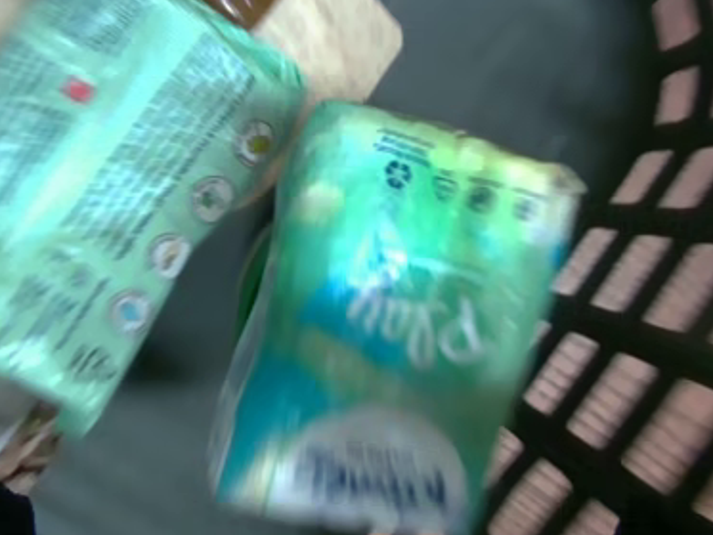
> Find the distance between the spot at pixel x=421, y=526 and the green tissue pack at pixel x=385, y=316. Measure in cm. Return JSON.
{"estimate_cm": 4.1}
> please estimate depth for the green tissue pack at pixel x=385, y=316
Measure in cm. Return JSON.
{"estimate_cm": 10.8}
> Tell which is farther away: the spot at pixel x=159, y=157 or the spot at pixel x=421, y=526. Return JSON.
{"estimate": "spot at pixel x=159, y=157"}
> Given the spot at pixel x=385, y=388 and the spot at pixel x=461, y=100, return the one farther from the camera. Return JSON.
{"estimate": "spot at pixel x=461, y=100"}
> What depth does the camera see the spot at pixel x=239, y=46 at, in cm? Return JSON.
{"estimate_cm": 16.1}
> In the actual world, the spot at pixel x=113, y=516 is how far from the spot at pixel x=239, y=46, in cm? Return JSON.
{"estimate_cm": 16.7}
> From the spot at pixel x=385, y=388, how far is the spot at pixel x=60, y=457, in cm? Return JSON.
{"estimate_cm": 15.5}
